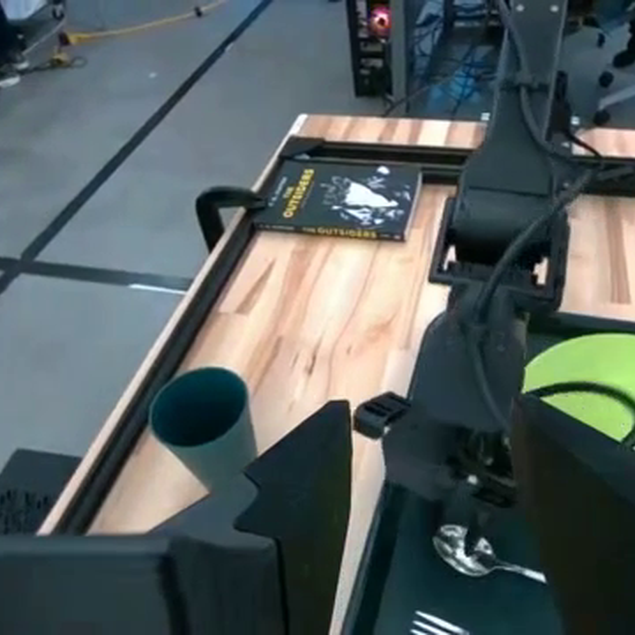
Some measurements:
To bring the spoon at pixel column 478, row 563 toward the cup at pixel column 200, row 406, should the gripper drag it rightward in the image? no
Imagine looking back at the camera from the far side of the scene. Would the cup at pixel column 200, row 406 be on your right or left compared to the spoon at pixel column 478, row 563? right
